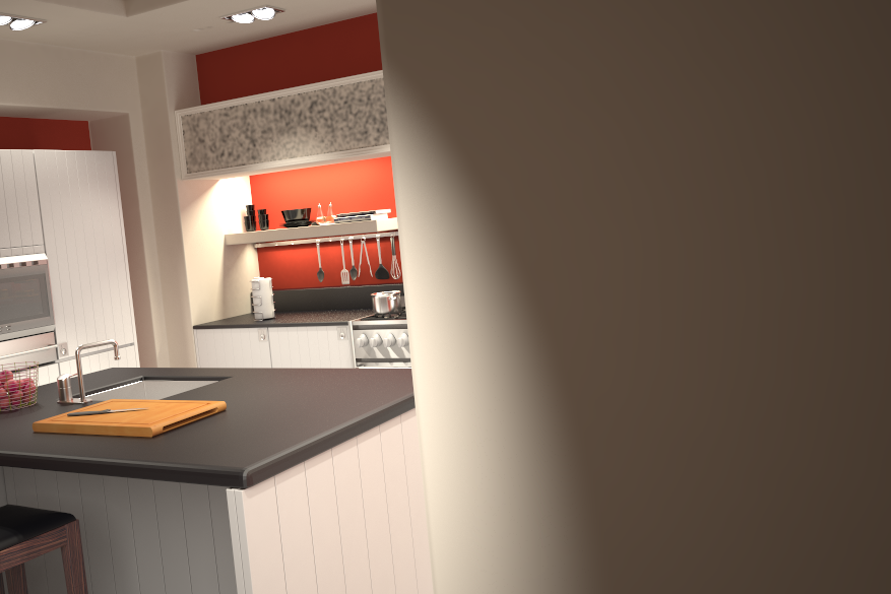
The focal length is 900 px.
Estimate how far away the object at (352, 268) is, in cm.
671.8
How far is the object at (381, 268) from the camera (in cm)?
661.4
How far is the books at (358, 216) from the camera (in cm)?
644.9
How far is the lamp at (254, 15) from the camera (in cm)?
560.7
